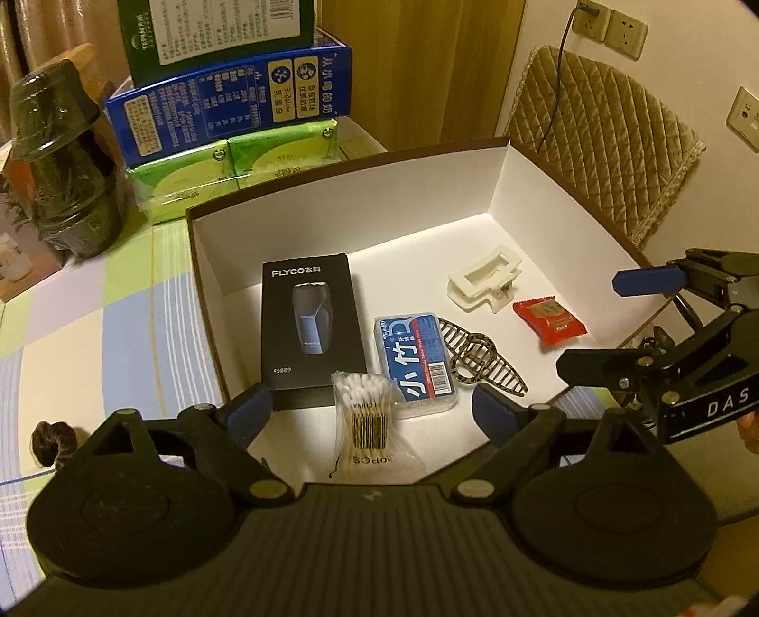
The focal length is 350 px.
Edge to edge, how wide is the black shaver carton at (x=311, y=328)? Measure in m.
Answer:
0.078 meters
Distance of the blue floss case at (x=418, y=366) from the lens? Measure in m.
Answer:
0.276 meters
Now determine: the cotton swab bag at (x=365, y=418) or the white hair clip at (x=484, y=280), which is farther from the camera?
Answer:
the white hair clip
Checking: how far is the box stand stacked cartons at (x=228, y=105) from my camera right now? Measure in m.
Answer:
0.322 meters
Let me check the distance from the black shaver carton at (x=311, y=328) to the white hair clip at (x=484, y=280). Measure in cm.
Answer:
18.1 centimeters
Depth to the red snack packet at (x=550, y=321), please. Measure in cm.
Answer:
30.4 centimeters
